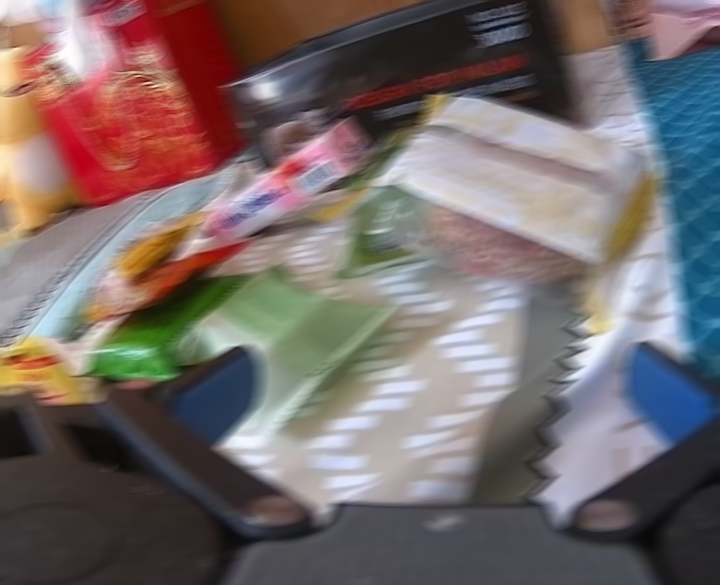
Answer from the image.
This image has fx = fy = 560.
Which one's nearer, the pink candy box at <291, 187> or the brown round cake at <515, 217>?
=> The brown round cake
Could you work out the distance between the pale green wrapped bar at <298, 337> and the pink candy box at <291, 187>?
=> 10.8cm
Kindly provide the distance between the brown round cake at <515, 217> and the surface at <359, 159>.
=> 11.1cm
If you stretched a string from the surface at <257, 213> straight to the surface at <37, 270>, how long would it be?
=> 28.9cm
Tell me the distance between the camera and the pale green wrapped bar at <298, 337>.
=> 19.0cm
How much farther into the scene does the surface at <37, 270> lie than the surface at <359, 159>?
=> 19.5cm
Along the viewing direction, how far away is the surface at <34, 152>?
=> 55.4cm
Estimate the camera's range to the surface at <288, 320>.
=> 19.6cm
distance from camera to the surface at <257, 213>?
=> 29.7cm
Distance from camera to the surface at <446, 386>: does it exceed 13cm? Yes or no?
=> Yes
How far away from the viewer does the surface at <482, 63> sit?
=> 25.5cm
